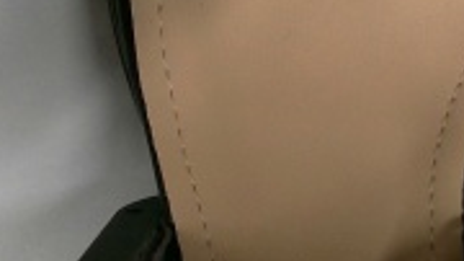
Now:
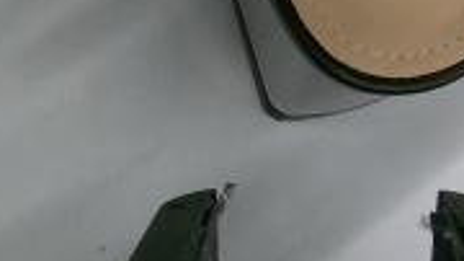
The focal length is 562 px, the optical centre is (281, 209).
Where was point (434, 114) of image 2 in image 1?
out of view
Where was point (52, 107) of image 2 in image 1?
out of view
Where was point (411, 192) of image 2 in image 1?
out of view
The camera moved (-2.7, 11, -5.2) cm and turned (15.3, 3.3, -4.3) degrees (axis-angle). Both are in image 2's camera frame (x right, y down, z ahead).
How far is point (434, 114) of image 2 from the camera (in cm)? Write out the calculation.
Same point in image 1: out of view, so can't triangulate
Depth: about 17.0 cm
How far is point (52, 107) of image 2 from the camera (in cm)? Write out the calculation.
Same point in image 1: out of view, so can't triangulate
Depth: about 15.5 cm
